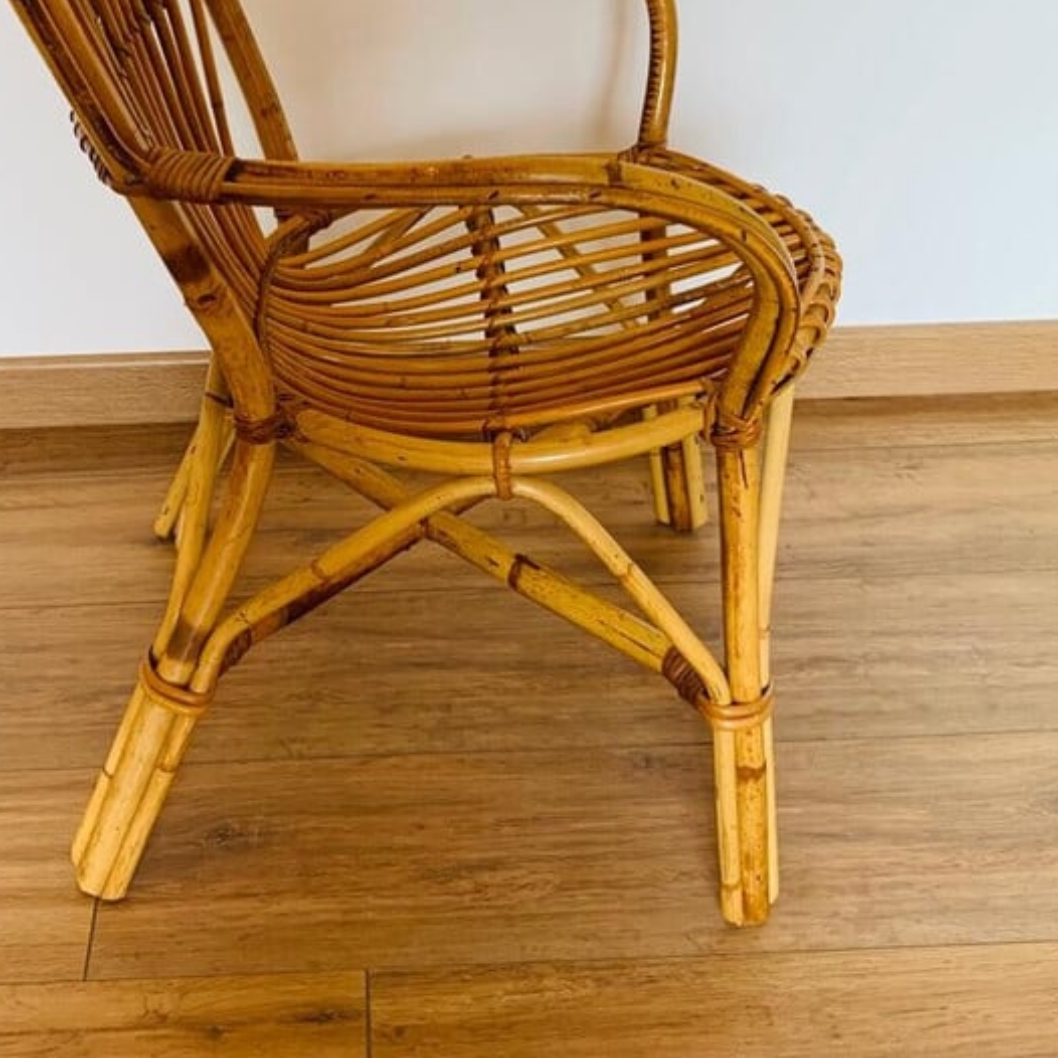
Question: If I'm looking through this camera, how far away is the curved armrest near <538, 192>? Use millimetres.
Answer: 1512 mm.

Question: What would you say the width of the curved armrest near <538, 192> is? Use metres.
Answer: 0.033 m.

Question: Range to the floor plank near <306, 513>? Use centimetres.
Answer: 222.6 cm.

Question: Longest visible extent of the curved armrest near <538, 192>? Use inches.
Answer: 16.3 in.

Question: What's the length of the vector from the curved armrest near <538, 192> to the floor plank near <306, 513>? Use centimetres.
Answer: 79.0 cm.

